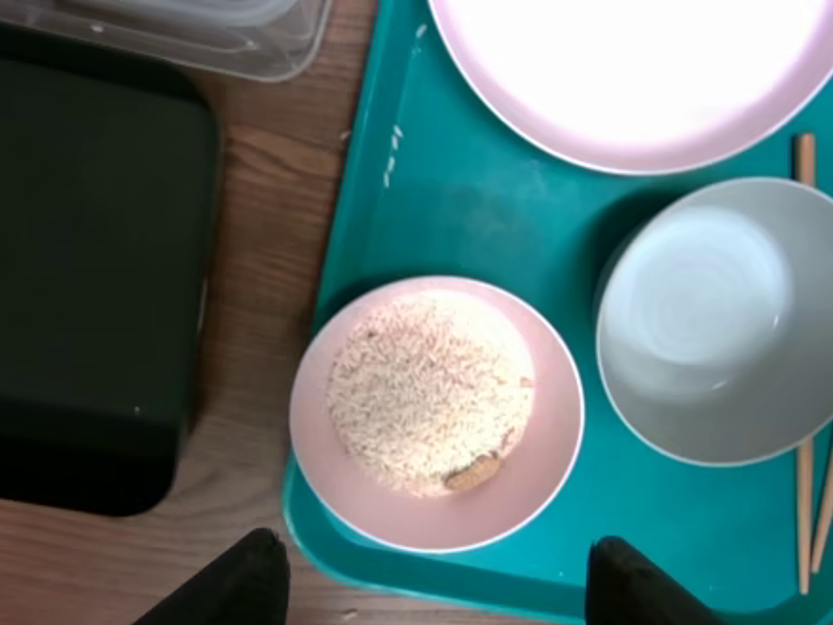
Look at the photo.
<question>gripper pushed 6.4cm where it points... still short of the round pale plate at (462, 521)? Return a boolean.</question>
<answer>true</answer>
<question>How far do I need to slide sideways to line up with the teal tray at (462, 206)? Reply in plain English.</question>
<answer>Estimate: 1.0cm to the right.</answer>
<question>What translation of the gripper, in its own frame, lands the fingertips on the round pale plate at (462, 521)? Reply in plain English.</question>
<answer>You'd move 1.0cm to the right, 12.2cm down and 14.4cm forward.</answer>
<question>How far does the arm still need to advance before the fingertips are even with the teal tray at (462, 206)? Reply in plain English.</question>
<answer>About 20.5cm, forward only.</answer>
